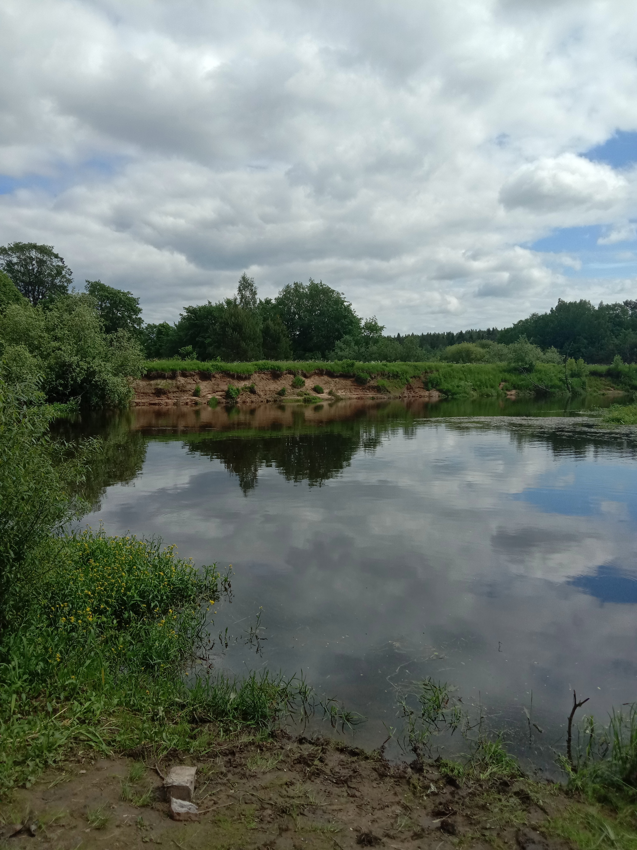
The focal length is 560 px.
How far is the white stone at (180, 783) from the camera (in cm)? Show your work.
Opposite edges: (180, 765), (180, 799)
Physical size ≈ 25.4 cm
Size in the image = 799 - 765 = 34 px
Depth = focal length × physical size / size in the image = 560 × 25.4 / 34 = 418.4 cm
